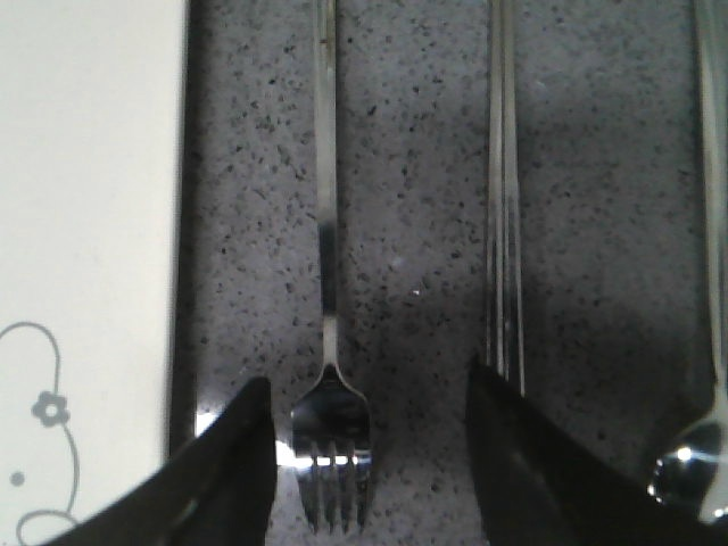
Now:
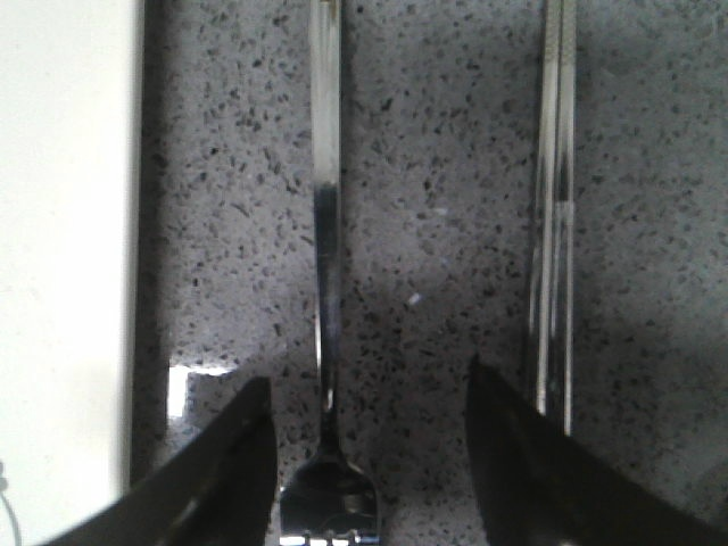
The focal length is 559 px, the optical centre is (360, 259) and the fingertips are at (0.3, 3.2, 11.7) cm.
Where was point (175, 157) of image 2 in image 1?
[209, 153]
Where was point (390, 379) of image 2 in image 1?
[379, 326]
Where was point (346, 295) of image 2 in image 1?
[342, 259]
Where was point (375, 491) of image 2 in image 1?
[369, 414]
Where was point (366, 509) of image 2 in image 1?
[362, 426]
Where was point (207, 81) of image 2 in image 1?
[234, 95]
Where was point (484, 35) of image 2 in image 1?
[445, 57]
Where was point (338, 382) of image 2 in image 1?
[337, 328]
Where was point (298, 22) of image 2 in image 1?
[303, 50]
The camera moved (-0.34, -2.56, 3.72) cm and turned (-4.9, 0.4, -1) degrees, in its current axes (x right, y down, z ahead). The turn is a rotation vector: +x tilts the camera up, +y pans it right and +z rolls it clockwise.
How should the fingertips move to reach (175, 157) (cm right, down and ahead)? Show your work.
In image 1: (209, 153)
Lens distortion: small
With the camera's turn undone = (209, 153) rotated by (4.9, -0.4, 1) degrees = (204, 100)
Parallax in y = 100 - 157 = -57 px
Pixels from centre = 100 - 259 = -159 px
Depth = (focal length * move down - pixels from centre * move ahead) / parallax = (559 * (-2.56) - (-159) * 3.72) / (-57) = (-1431.04 - (-591.48)) / (-57) = -839.56 / (-57) = 14.7 cm
Right of the camera = (x - centre x) * depth / focal length = (175 - 360) * 14.7 / 559 = -4.9 cm
Down from the camera = (y - centre y) * depth / focal length = (157 - 259) * 14.7 / 559 = -2.7 cm
From the fingertips = (right, down, depth) - fingertips = (-4.9, -2.7, 14.7) - (0.3, 3.2, 11.7) = (-5.2, -5.9, 3.0) cm
Between the fingers? no
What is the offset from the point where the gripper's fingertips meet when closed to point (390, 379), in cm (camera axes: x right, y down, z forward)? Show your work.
In image 1: (379, 326)
Lens distortion: small
With the camera's turn undone = (379, 326) rotated by (4.9, -0.4, 1) degrees = (374, 278)
Parallax in y = 278 - 379 = -101 px
Pixels from centre = 278 - 259 = 19 px
Depth = (focal length * move down - pixels from centre * move ahead) / parallax = (559 * (-2.56) - 19 * 3.72) / (-101) = (-1431.04 - 70.68) / (-101) = -1501.72 / (-101) = 14.9 cm
Right of the camera = (x - centre x) * depth / focal length = (390 - 360) * 14.9 / 559 = 0.8 cm
Down from the camera = (y - centre y) * depth / focal length = (379 - 259) * 14.9 / 559 = 3.2 cm
From the fingertips = (right, down, depth) - fingertips = (0.8, 3.2, 14.9) - (0.3, 3.2, 11.7) = (0.5, 0.0, 3.2) cm
Between the fingers? no
